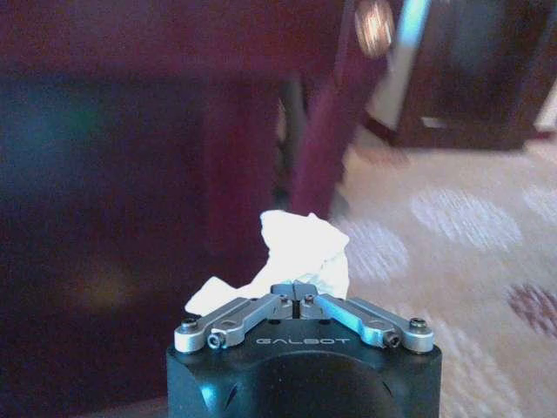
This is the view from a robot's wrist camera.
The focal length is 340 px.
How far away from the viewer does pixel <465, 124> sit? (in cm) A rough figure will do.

194

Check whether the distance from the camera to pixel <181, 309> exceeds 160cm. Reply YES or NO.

NO

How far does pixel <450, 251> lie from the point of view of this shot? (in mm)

1198

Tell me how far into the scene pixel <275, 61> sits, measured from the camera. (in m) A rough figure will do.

0.35

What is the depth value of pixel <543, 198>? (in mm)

1605

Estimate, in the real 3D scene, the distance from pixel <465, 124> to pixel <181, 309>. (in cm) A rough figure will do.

188

